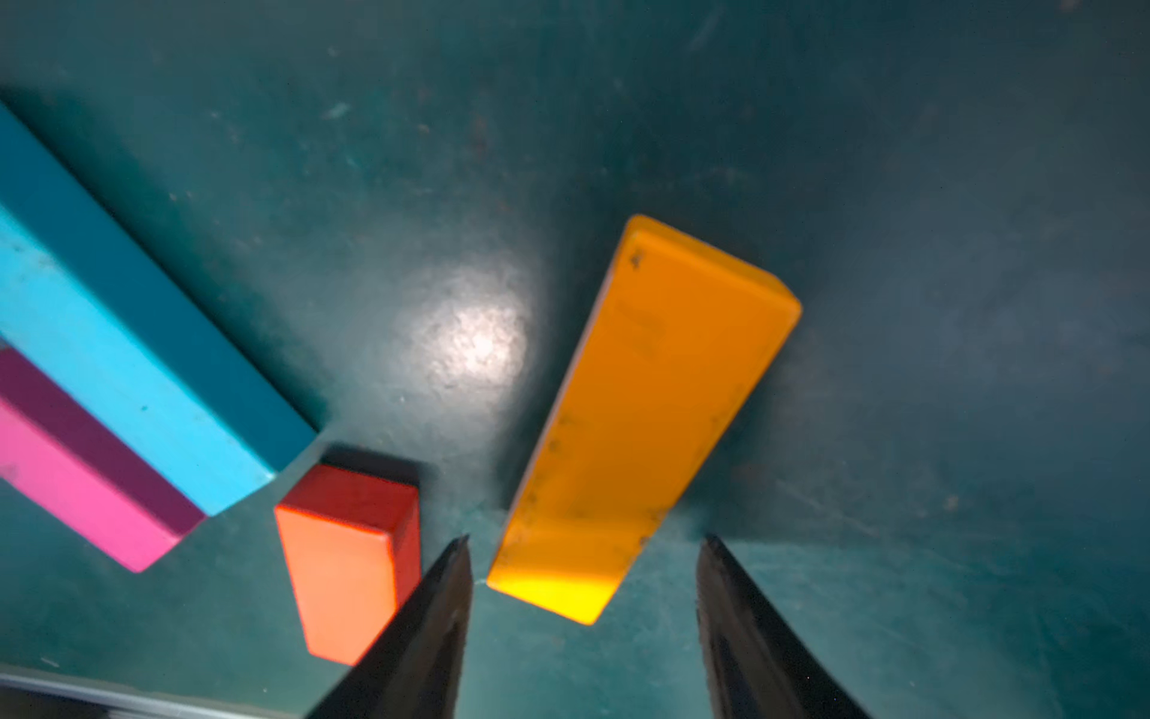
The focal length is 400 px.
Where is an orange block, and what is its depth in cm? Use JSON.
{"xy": [641, 410], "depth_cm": 7.2}
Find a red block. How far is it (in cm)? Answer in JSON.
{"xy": [349, 561], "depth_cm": 10.2}
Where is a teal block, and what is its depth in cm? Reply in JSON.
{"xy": [136, 349], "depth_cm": 8.3}
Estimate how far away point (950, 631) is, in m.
0.105
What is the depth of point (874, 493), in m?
0.091
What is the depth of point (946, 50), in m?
0.059
